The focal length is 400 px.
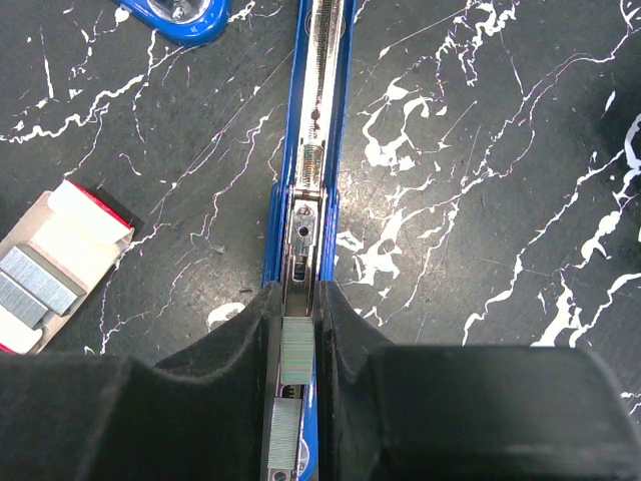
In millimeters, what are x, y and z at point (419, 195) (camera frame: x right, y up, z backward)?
(48, 24, -193)

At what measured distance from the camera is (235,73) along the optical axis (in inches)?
7.22

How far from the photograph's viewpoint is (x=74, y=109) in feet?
0.593

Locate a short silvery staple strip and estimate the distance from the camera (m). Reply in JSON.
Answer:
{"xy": [296, 351], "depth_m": 0.146}

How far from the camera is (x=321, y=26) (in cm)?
16.2

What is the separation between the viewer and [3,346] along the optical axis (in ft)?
0.585

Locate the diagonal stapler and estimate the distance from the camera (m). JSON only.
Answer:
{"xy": [312, 190], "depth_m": 0.166}

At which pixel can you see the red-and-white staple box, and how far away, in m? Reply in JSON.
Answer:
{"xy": [50, 266], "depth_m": 0.182}

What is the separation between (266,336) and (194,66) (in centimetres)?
14.5

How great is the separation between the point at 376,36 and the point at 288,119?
0.060m

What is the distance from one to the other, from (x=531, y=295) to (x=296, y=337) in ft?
0.424

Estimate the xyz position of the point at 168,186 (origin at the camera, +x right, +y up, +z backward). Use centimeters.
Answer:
(-7.2, 2.7, -18.6)

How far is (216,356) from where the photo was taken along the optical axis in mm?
76

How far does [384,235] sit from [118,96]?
0.141 m

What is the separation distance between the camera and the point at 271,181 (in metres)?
0.189

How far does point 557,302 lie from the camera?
0.202 metres

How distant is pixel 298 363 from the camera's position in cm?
14.7
